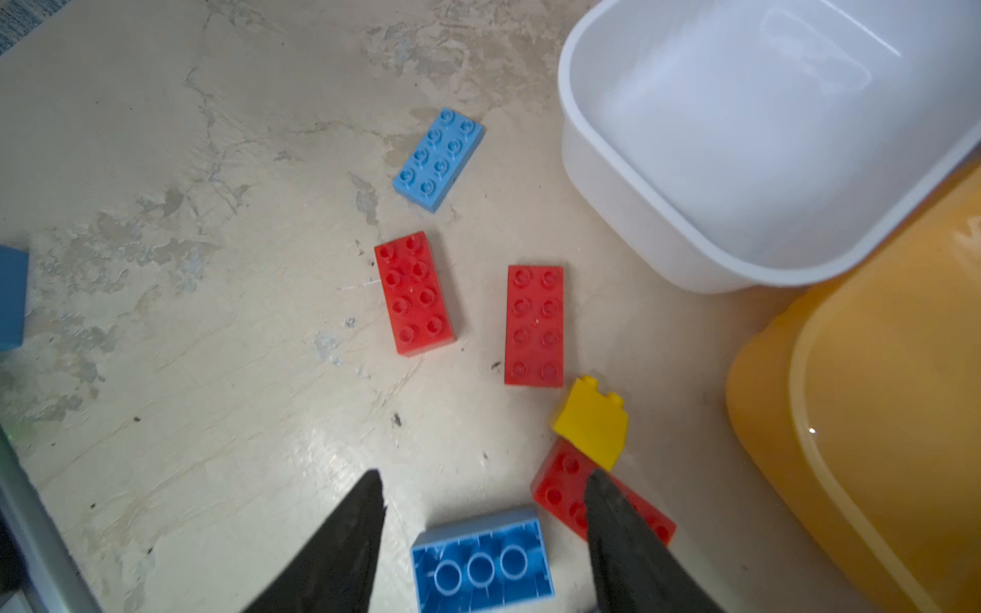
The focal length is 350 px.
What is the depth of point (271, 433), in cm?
20.4
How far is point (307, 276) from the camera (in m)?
0.225
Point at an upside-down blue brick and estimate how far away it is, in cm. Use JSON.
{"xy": [479, 570], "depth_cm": 16.6}
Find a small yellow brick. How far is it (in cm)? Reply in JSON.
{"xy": [592, 425], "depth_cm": 16.5}
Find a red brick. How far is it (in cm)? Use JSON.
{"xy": [558, 491], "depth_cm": 17.1}
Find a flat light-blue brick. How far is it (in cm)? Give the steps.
Position in the image: (437, 160)
Endpoints: (411, 201), (465, 117)
Span in the image = √((465 - 411)² + (201 - 117)²) = 100 px
True span ≈ 6.4 cm
Distance = focal length × true span / span in the image = 350 × 6.4 / 100 = 22.4 cm
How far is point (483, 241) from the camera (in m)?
0.223
